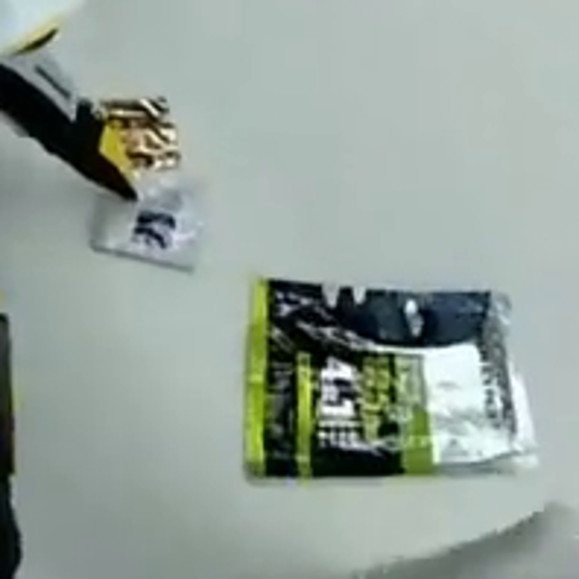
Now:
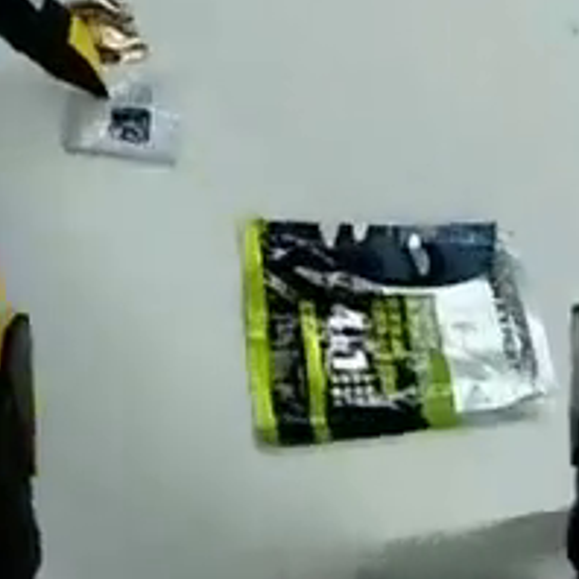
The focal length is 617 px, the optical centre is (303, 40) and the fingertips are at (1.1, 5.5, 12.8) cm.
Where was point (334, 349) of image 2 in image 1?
[325, 397]
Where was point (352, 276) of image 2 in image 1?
[348, 333]
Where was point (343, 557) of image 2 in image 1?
out of view
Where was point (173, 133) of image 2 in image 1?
[195, 239]
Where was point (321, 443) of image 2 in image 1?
[304, 479]
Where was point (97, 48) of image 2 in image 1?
[129, 154]
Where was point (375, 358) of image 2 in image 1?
[362, 407]
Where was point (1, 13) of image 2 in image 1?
[37, 119]
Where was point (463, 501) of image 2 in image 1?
[431, 540]
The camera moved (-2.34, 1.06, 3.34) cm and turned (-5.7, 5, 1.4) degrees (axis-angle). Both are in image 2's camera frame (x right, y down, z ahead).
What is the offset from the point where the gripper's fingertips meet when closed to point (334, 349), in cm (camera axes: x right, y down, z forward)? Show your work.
In image 1: (325, 397)
Lens distortion: large, but it mostly cancels out here
With the camera's turn undone = (325, 397) rotated by (5.7, -5, -1.4) degrees = (279, 319)
Parallax in x = 279 - 334 = -55 px
Pixels from centre = 279 - 303 = -24 px
Depth = (focal length * move right - pixels from centre * move ahead) / parallax = (617 * (-2.34) - (-24) * 3.34) / (-55) = (-1443.78 - (-80.16)) / (-55) = -1363.62 / (-55) = 24.8 cm
Right of the camera ≈ 1.4 cm
Down from the camera ≈ 13.7 cm
From the fingertips = (right, down, depth) - fingertips = (1.4, 13.7, 24.8) - (1.1, 5.5, 12.8) = (0.3, 8.2, 12.0) cm
If I closed now, would that point be between the fingertips? no
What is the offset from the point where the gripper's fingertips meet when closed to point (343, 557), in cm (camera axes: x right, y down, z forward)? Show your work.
In image 1: out of view, so can't triangulate
Depth by eye ≈ 18.2 cm
Right of the camera ≈ 1.6 cm
Down from the camera ≈ 20.8 cm
From the fingertips = (right, down, depth) - fingertips = (1.6, 20.8, 18.2) - (1.1, 5.5, 12.8) = (0.5, 15.3, 5.4) cm
If I closed now, would that point be between the fingertips? no
